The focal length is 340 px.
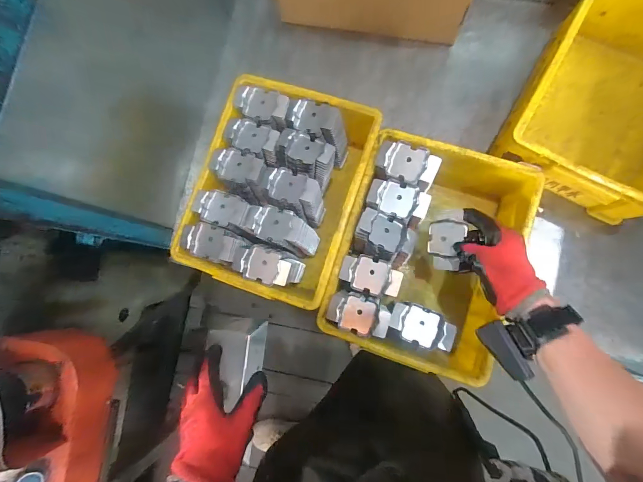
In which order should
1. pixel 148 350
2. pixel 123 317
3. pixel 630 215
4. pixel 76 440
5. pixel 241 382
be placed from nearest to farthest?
1. pixel 76 440
2. pixel 630 215
3. pixel 123 317
4. pixel 148 350
5. pixel 241 382

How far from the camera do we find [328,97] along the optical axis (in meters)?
0.550

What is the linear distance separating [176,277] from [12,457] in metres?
0.681

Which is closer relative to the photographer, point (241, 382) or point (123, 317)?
point (123, 317)

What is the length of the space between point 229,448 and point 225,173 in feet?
1.257

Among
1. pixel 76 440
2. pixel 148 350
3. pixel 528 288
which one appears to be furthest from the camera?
pixel 148 350

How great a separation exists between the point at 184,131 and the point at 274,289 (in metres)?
0.350

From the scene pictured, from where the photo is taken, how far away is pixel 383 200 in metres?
0.528

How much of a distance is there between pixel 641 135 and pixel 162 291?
1158 mm

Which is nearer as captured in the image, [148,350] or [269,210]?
[269,210]

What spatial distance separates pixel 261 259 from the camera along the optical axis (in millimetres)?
532

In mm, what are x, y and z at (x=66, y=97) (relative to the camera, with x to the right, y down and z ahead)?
(-314, -177, 417)

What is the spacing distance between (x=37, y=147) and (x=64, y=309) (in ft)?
1.362

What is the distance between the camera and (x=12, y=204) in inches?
15.02

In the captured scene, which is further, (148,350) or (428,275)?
(148,350)

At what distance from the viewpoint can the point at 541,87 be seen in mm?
515

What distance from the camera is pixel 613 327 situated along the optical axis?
1.863ft

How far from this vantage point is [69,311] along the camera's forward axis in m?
0.694

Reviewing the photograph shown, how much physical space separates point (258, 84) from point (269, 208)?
0.709 ft

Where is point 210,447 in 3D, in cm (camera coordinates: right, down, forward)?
(-10.9, 20.2, 33.1)

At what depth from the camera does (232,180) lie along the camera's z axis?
54.3 centimetres

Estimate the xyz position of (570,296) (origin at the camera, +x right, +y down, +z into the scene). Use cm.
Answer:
(43.6, 9.8, 59.5)

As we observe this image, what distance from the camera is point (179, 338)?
115.0 centimetres
